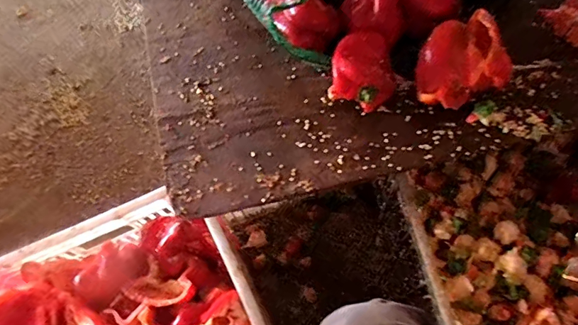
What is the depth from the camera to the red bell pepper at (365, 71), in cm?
58.5
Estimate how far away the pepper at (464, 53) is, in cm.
59.0
